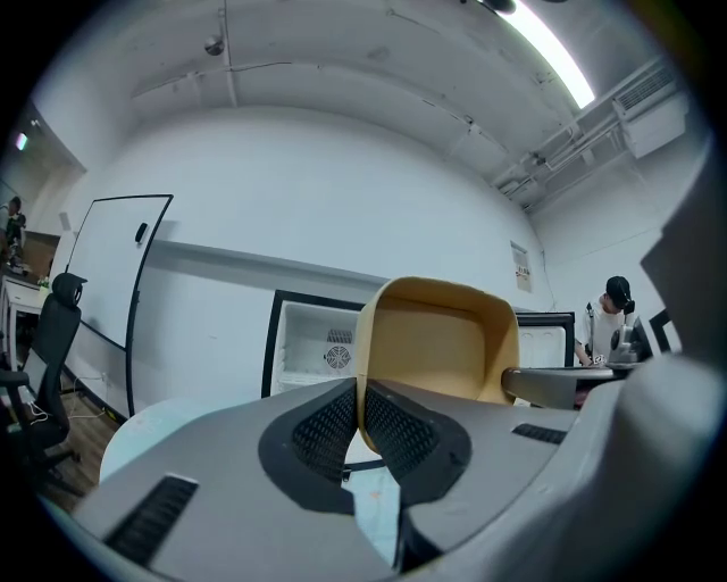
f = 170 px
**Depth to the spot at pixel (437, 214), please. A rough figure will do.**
It's roughly 125 cm from the lens.

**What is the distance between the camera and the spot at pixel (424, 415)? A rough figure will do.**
Looks like 6 cm.

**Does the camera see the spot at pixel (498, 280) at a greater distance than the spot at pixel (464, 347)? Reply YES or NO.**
YES

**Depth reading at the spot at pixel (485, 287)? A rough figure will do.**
About 124 cm.

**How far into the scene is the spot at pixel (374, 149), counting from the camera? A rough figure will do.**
Estimated at 123 cm.

